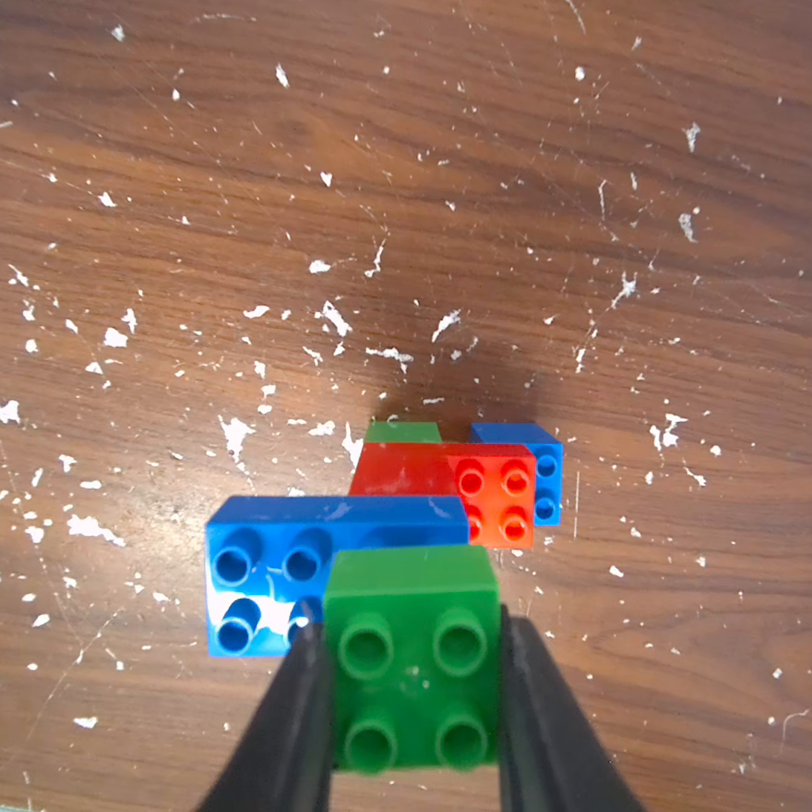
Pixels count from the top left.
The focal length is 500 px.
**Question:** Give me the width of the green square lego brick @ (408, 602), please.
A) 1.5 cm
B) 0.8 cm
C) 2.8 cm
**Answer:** C

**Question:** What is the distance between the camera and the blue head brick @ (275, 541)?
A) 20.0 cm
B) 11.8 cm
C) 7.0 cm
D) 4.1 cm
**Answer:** B

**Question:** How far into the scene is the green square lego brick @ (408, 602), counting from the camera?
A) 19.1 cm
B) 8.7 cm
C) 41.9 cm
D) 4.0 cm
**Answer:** B

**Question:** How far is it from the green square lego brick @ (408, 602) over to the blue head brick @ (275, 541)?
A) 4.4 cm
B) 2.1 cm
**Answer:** A

